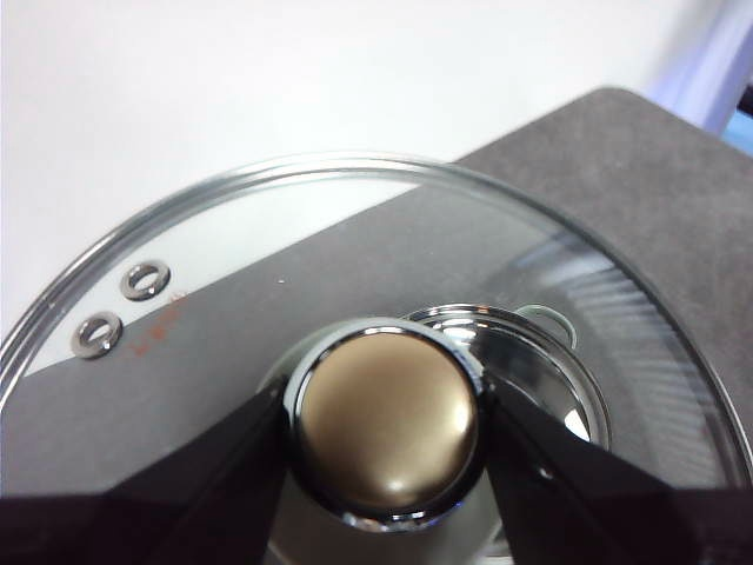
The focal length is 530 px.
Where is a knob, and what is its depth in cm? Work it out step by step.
Pixel: (386, 431)
Edge pixels: (384, 318), (384, 532)
Span in the image = 532 - 318 = 214 px
True span ≈ 4.2 cm
Depth = focal length × true span / span in the image = 530 × 4.2 / 214 = 10.4 cm
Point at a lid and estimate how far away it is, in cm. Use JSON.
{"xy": [211, 236], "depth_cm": 70.9}
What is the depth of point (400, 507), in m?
0.097
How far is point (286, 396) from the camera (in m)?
0.115
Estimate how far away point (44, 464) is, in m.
0.591
